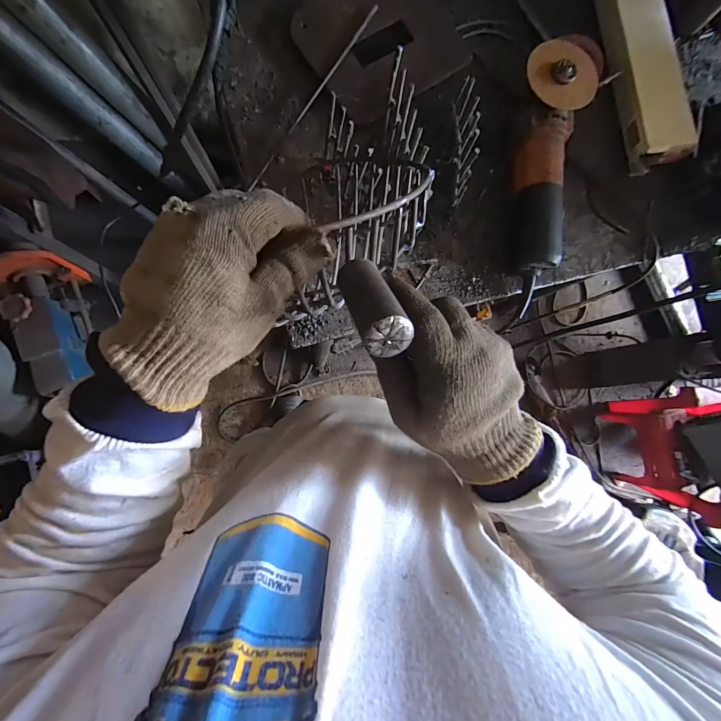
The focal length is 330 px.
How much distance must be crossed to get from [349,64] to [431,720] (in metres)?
0.646

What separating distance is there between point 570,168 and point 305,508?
0.602 metres

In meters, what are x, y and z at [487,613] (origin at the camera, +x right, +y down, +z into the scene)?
(0.069, 0.137, 0.180)

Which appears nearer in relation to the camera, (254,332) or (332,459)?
(254,332)

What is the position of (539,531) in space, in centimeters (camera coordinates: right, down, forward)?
(13.9, 13.2, 25.8)

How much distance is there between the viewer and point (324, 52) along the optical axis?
45.3 cm

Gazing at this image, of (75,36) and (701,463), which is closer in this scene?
(75,36)

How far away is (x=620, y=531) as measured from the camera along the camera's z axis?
0.263 m

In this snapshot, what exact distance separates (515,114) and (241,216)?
1.620 ft

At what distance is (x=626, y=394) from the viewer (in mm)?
1438

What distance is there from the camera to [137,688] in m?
0.133

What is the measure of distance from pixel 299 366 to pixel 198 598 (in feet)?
3.737

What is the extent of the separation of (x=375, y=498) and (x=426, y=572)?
0.188 feet

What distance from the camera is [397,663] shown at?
16.1cm

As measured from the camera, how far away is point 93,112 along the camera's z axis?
867mm

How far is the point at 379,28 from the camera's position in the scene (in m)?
0.468

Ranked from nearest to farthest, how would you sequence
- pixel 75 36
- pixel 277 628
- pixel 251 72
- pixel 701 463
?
1. pixel 277 628
2. pixel 251 72
3. pixel 75 36
4. pixel 701 463

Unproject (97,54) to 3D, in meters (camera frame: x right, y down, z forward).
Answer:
(-0.613, -0.714, 0.775)

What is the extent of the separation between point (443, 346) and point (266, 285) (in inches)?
4.54

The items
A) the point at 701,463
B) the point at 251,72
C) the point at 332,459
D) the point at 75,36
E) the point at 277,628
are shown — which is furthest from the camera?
the point at 701,463

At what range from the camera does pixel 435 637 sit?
171 millimetres

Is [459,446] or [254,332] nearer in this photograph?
[254,332]

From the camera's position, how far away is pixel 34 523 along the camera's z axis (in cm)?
20.2
